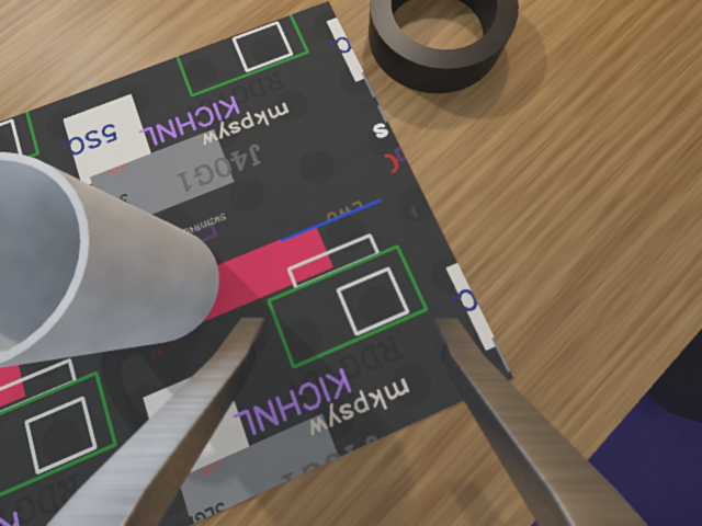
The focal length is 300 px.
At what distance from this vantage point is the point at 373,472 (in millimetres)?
186

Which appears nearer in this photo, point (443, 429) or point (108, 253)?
point (108, 253)

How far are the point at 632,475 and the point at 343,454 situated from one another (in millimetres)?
1339

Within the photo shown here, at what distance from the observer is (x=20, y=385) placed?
19.6 cm

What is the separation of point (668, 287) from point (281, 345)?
10.41 inches

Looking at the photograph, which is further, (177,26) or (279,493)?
(177,26)

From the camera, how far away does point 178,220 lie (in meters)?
0.21

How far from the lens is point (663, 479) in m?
0.97

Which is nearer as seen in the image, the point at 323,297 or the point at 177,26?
the point at 323,297

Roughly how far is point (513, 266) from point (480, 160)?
3.19 inches

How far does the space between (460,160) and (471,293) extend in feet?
0.32

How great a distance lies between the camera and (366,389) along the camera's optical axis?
0.19m

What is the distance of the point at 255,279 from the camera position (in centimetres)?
20.6

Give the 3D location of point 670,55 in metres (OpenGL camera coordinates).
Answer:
(0.248, 0.161, -0.232)

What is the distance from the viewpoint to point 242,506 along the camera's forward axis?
184 mm

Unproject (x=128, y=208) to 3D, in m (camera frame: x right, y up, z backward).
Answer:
(-0.104, 0.025, -0.140)

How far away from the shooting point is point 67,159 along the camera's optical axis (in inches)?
8.76

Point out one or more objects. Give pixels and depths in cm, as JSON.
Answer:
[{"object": "mug", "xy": [113, 277], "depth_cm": 11.6}]
